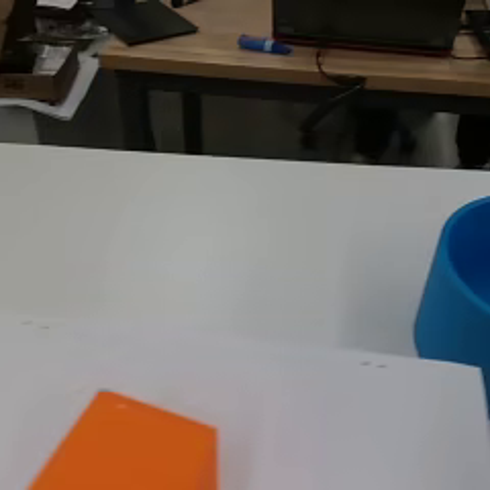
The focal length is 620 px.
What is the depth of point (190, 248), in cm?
63.7
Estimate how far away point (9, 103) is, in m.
1.558
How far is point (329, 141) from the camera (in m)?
2.541
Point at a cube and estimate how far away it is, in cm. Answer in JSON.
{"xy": [129, 450], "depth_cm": 22.9}
